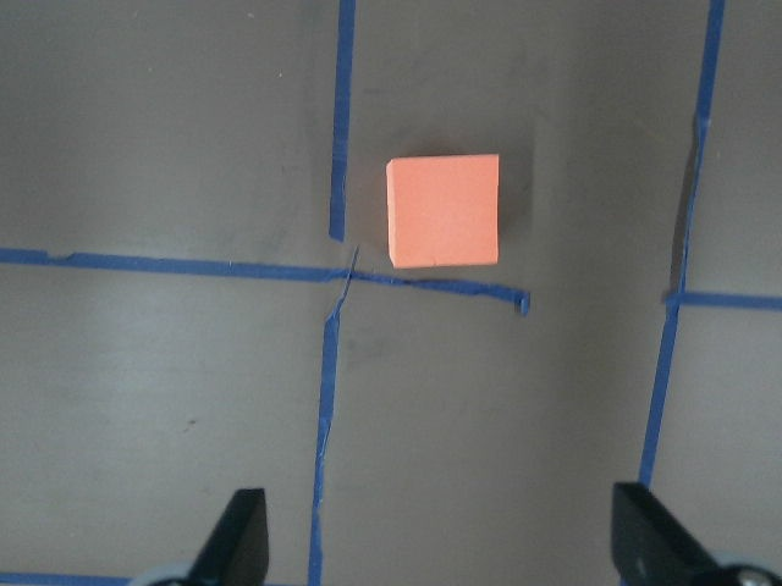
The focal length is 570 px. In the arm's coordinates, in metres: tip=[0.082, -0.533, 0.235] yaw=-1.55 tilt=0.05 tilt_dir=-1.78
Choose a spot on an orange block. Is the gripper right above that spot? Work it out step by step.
Orange block: pixel (441, 195)
Going straight down, the gripper lands at: (397, 339)
Error right in the image ≈ 0.023 m
Error up in the image ≈ 0.095 m
Image right, in the arm's axes = (cos(yaw), sin(yaw)) = (cos(-1.55), sin(-1.55)) = (0.021, -1.000)
Image up, in the arm's axes = (-sin(yaw), cos(yaw)) = (1.000, 0.021)
Move = error right × image right + error up × image up = 0.023 × (0.021, -1.000) + 0.095 × (1.000, 0.021) = (0.095, -0.021) m
New position = tip + move = (0.082, -0.533) + (0.095, -0.021) = (0.177, -0.554) m
Distance to move = √(0.095² + (-0.021)²) = 0.097 m
Lined up (within 0.02 m)? 0.097 ≥ 0.02, so no
